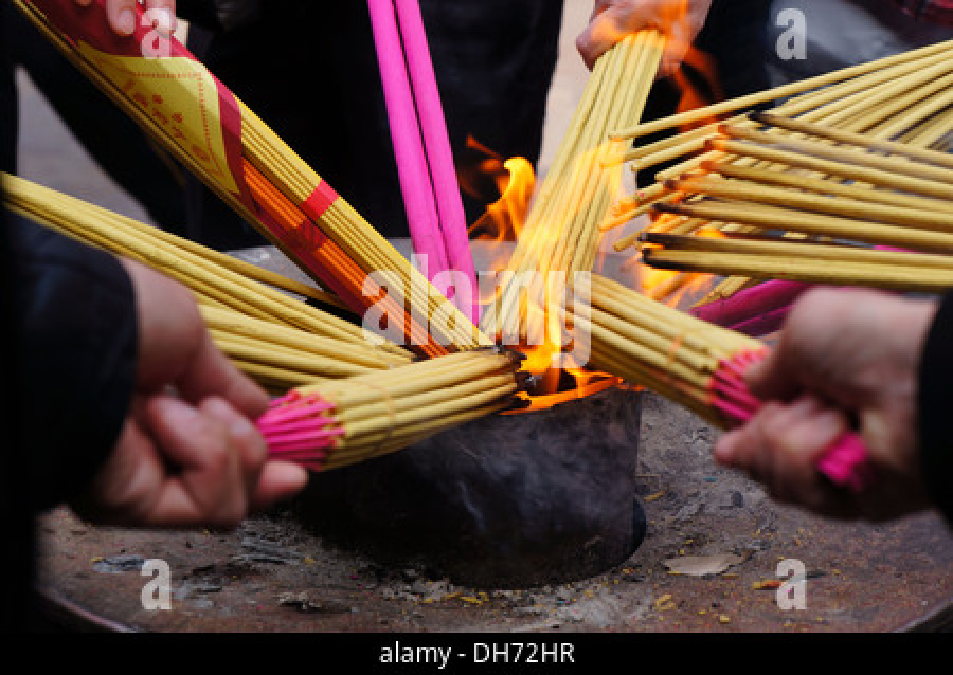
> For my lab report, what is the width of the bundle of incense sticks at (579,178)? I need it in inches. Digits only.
2.0
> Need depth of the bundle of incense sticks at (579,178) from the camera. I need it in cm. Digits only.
106.3
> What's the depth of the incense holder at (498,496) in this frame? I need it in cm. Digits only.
99.5
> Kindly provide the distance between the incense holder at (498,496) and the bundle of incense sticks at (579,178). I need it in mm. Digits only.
234
